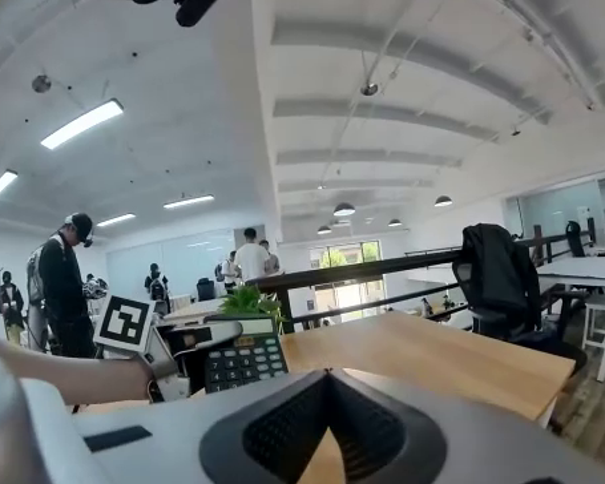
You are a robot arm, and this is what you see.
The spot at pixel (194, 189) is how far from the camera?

around 529.1 cm

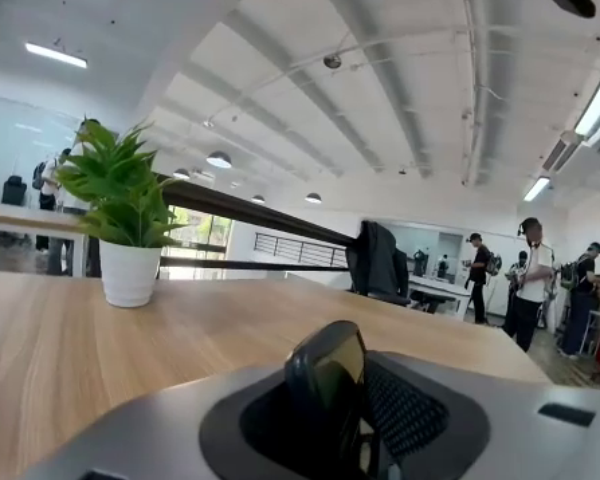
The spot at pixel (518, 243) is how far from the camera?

around 335.9 cm

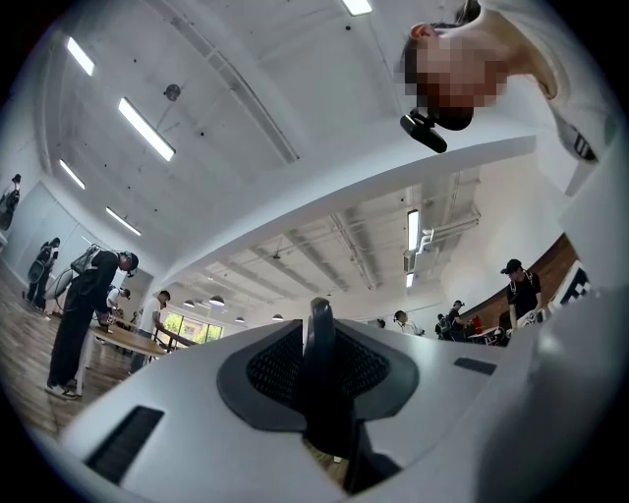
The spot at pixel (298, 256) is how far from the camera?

around 486.7 cm

